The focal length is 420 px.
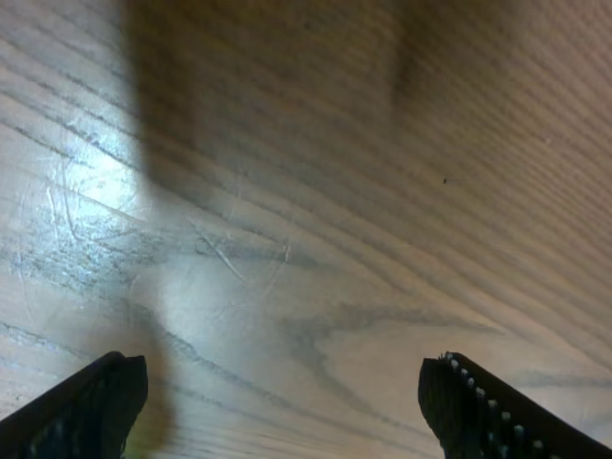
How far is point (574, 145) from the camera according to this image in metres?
0.163

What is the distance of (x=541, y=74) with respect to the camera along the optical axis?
0.146 meters

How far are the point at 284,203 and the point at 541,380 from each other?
18.4 cm

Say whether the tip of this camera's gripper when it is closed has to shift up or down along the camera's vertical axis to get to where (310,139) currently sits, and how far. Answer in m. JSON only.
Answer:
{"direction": "up", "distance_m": 0.064}

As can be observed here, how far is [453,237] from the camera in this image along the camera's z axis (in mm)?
171

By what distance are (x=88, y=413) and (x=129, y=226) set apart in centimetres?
7.6

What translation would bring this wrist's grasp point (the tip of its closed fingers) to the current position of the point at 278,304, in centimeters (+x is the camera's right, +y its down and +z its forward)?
(-0.6, -0.4, 7.3)

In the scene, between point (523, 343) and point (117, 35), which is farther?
point (523, 343)

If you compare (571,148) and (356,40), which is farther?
(571,148)

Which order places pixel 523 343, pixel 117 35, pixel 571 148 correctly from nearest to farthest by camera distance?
pixel 117 35 → pixel 571 148 → pixel 523 343

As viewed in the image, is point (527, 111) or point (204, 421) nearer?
point (527, 111)

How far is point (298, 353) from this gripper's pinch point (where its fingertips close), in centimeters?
9.1

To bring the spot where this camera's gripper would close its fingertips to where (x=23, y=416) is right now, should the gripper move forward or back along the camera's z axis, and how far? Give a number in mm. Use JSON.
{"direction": "back", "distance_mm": 33}

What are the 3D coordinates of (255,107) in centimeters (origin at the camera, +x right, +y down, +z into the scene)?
(-1.6, -3.8, 13.0)

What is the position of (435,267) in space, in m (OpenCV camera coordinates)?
(0.054, 0.016, 0.176)

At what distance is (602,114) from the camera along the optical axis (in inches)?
6.25

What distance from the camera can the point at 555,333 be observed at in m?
0.214

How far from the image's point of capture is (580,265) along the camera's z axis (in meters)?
0.195

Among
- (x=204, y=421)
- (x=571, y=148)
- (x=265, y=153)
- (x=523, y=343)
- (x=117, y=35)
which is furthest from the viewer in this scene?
(x=523, y=343)

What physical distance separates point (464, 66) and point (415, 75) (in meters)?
0.017

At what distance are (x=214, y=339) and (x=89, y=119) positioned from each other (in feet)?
0.316

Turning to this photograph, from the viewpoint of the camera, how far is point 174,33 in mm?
115

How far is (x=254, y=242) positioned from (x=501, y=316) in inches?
4.97

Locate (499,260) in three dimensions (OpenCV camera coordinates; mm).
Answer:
(83, 14, 182)

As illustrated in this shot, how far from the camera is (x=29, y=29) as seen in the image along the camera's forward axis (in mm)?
107

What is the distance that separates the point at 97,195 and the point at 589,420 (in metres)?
0.303

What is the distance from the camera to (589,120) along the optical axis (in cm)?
15.9
